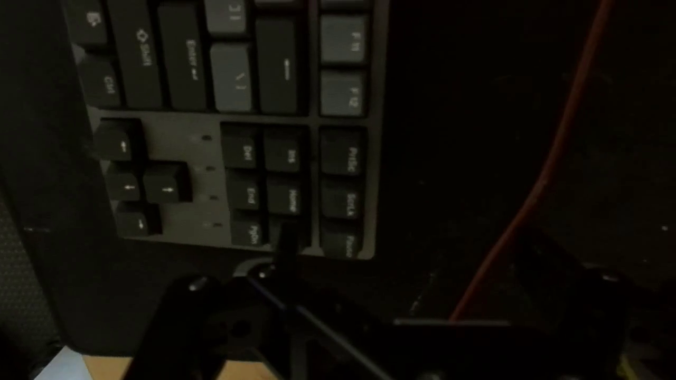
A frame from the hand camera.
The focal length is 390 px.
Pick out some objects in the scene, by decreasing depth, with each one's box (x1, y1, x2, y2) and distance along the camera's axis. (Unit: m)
1. black desk mat: [0, 0, 595, 355]; 0.163 m
2. gray mechanical keyboard: [63, 0, 389, 259]; 0.156 m

